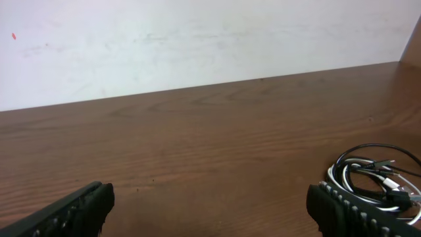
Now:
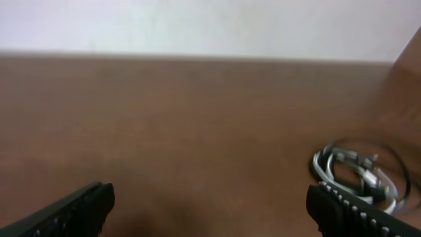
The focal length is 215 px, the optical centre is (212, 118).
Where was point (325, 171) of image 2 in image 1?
[341, 183]
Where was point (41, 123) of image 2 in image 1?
[61, 169]
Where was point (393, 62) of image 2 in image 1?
[397, 61]
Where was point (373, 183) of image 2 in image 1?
[395, 190]
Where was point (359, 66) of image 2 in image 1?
[363, 70]
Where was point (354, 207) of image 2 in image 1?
on the gripper
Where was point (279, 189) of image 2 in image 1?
[297, 209]
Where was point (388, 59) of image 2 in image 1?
[392, 59]
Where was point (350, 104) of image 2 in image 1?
[359, 110]
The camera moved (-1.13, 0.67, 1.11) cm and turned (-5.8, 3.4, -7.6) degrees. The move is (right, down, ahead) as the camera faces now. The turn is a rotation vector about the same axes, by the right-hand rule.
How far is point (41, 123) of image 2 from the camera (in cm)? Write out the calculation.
In image 1: (61, 169)
Lens distortion: small
With the camera's turn undone = (61, 169) rotated by (5.8, -3.4, 7.6) degrees = (39, 127)
Shift in y = 127 − 123 = 4 px, too small to triangulate
Depth ≈ 32.3 cm
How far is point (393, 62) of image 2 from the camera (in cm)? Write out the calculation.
In image 1: (397, 61)
Lens distortion: small
With the camera's turn undone = (397, 61) rotated by (5.8, -3.4, 7.6) degrees = (387, 64)
Shift in x = 387 − 393 = -6 px, too small to triangulate
Depth ≈ 88.8 cm
